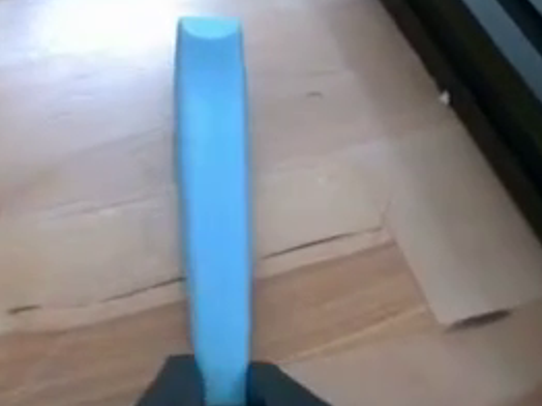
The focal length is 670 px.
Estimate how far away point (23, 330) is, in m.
0.12
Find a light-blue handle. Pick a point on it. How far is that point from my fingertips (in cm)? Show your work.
Where the fingertips would meet: pixel (239, 385), depth: about 10.9 cm
Light-blue handle: pixel (209, 44), depth: about 14.1 cm
Forward = object depth - fingertip depth = 14.1 - 10.9 = 3.2 cm
Right of the fingertips: about -0.3 cm
Down from the fingertips: about -6.7 cm
Distance = sqrt(forward^2 + right^2 + down^2) = sqrt(3.2^2 + (-0.3)^2 + (-6.7)^2) = 7.4 cm
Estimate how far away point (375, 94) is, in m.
0.15
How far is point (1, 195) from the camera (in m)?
0.14
